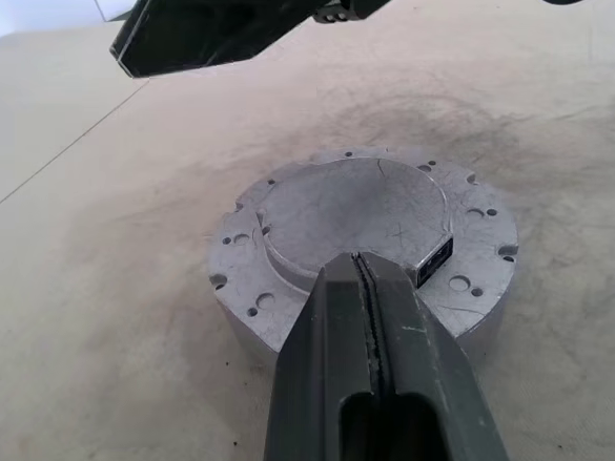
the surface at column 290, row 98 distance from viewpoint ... 28.2 cm
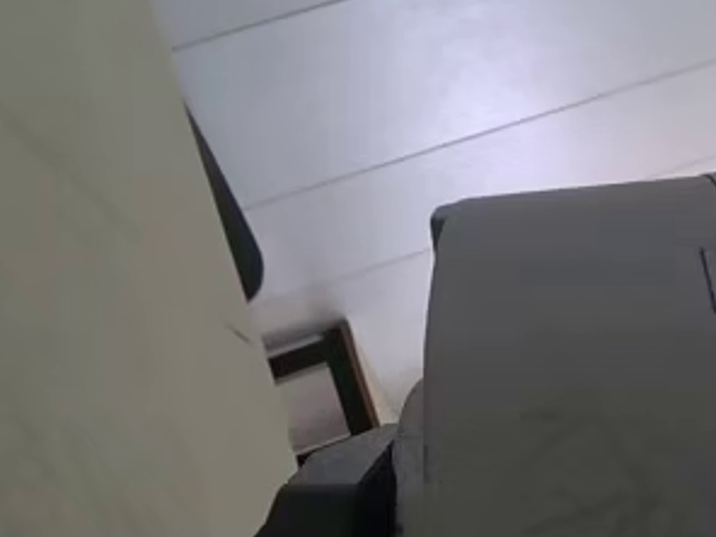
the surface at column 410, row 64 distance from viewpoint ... 97.0 cm
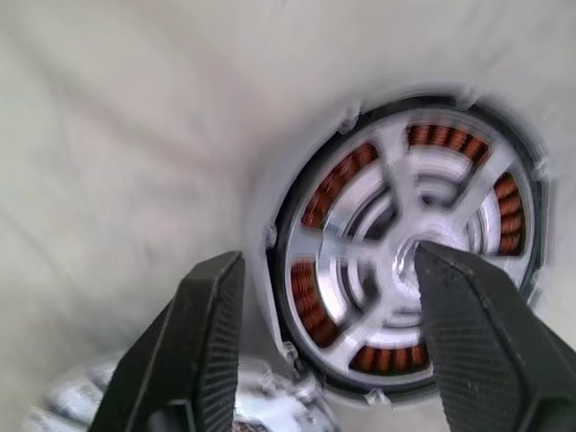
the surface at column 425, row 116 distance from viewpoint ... 13.1 cm
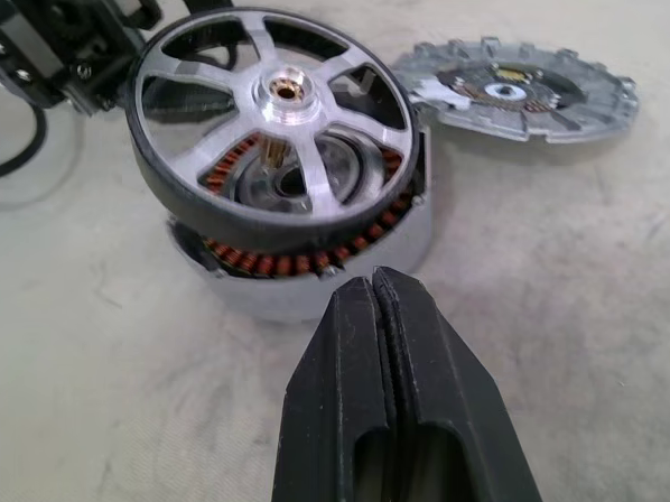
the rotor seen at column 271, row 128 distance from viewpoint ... 12.2 cm
